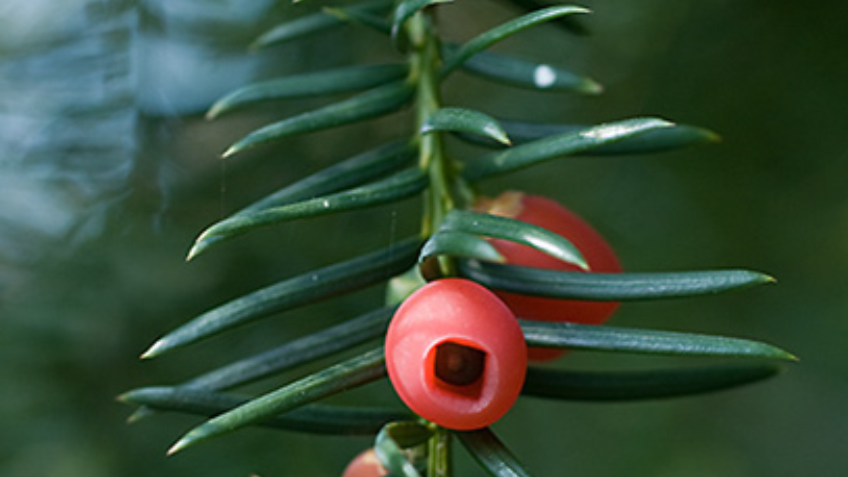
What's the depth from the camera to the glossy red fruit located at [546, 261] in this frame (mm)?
It's 142 mm away.
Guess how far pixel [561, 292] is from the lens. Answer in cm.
Approximately 13.4 cm.
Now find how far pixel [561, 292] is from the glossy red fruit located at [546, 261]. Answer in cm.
I get 0.8 cm.
